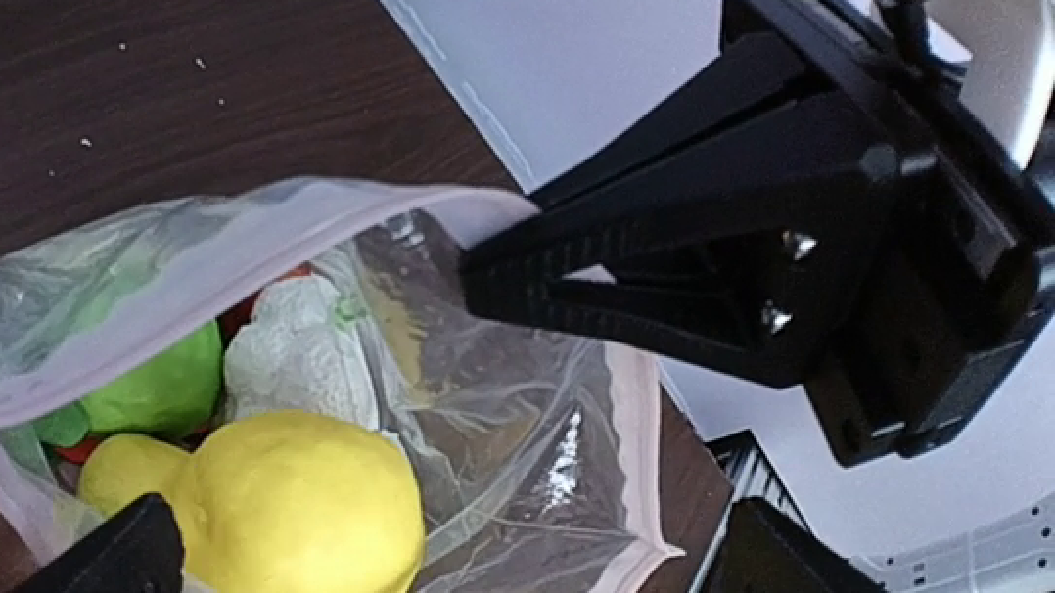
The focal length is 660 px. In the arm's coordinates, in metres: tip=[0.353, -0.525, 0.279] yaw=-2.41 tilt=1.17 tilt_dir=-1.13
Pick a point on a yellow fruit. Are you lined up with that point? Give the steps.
Yellow fruit: pixel (296, 505)
Going straight down, the gripper lands at: (260, 570)
Gap right in the picture ≈ 0.006 m
Gap up in the picture ≈ 0.019 m
Picture right, in the arm's axes = (cos(yaw), sin(yaw)) = (cos(-2.41), sin(-2.41)) = (-0.744, -0.668)
Picture up, in the arm's axes = (-sin(yaw), cos(yaw)) = (0.668, -0.744)
Move = gap right × picture right + gap up × picture up = 0.006 × (-0.744, -0.668) + 0.019 × (0.668, -0.744) = (0.008, -0.018) m
Target = tip + move = (0.353, -0.525) + (0.008, -0.018) = (0.361, -0.543) m
Length of the move = √(0.008² + (-0.018)²) = 0.01970 m
Lined up (within 0.02 m)? 0.01970 < 0.02, so yes
